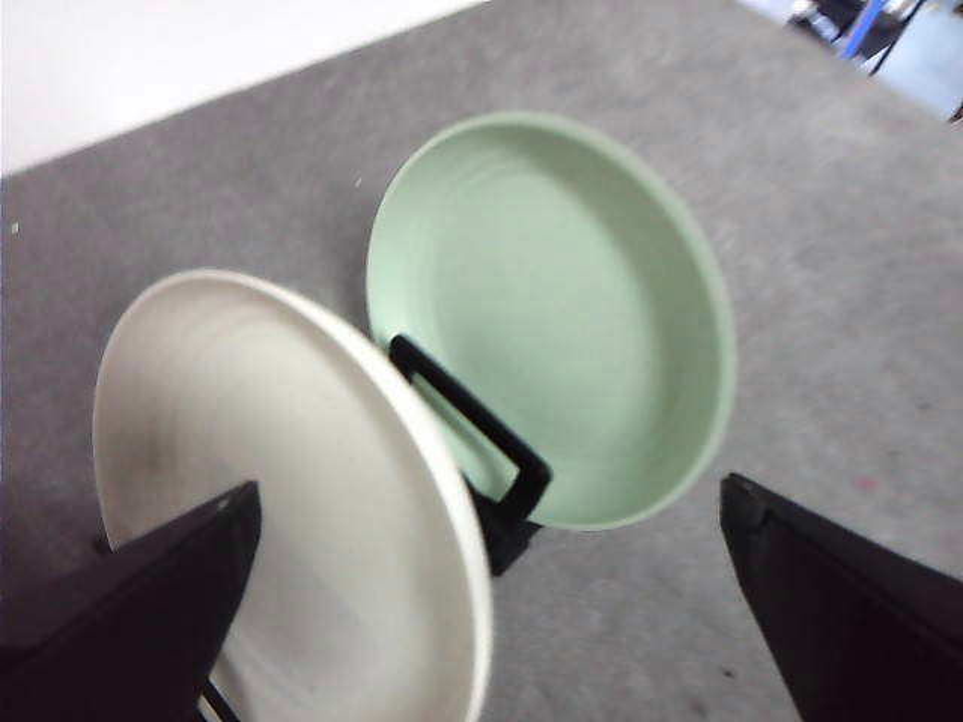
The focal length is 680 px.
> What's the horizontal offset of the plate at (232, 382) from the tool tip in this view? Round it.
Left by 11 centimetres
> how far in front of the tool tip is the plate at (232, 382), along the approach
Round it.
15 centimetres
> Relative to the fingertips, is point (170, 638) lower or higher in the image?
Lower
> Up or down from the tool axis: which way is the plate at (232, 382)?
Down
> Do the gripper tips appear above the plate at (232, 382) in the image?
No
